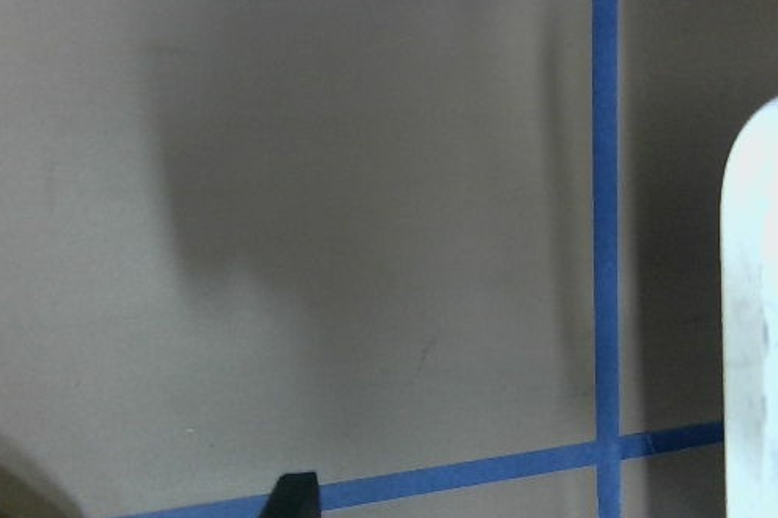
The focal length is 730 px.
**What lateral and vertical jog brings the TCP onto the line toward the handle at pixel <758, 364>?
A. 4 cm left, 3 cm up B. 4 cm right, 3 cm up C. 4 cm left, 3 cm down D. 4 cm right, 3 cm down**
B. 4 cm right, 3 cm up

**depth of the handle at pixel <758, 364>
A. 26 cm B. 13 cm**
B. 13 cm

